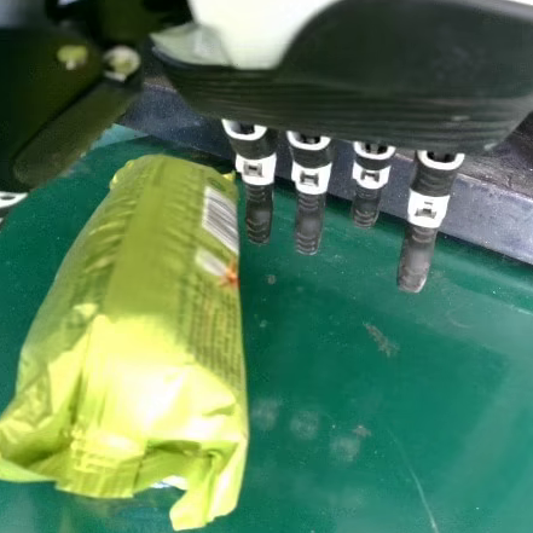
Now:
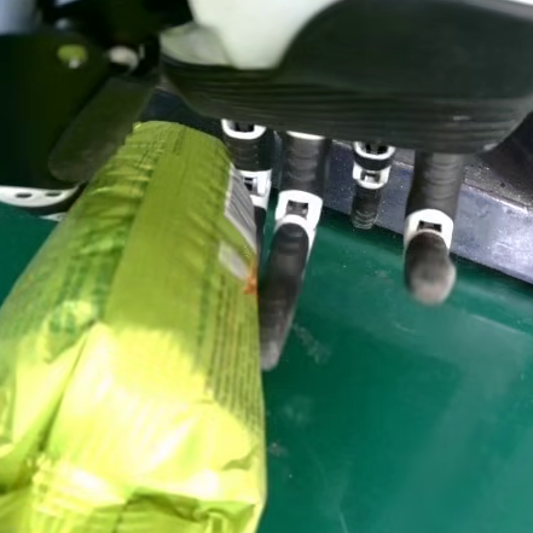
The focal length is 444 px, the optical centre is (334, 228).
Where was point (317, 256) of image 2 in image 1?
[376, 259]
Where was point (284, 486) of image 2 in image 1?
[371, 461]
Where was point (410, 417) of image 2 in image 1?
[469, 402]
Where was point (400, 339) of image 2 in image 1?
[457, 333]
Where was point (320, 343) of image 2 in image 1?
[390, 339]
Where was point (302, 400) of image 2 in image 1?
[380, 389]
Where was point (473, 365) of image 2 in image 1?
[520, 356]
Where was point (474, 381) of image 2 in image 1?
[522, 370]
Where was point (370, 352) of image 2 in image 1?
[432, 346]
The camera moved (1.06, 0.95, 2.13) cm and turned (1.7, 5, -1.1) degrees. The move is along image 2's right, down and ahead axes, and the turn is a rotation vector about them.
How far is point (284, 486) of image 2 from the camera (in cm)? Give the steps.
In image 1: (371, 461)
Lens distortion: too large to triangulate
Depth by eye ≈ 9.0 cm
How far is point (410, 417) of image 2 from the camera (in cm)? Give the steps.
In image 1: (469, 402)
Lens distortion: too large to triangulate
Depth by eye ≈ 12.2 cm
